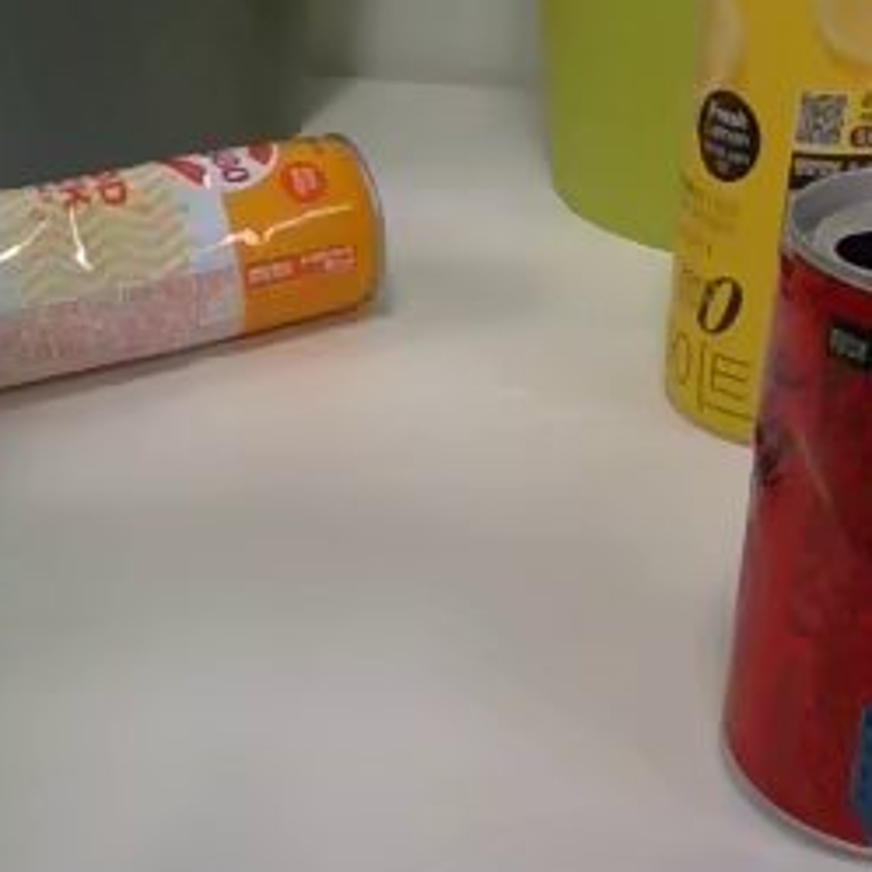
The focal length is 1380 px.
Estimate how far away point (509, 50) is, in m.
0.623
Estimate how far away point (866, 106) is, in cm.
29.7
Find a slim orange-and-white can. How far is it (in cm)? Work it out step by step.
Pixel: (183, 253)
Endpoints: (127, 173), (166, 351)
Size in the image = √((166 − 127)² + (351 − 173)²) = 182 px
Physical size ≈ 5.0 cm
Depth = focal length × physical size / size in the image = 1380 × 5.0 / 182 = 37.9 cm
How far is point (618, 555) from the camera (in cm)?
30.7
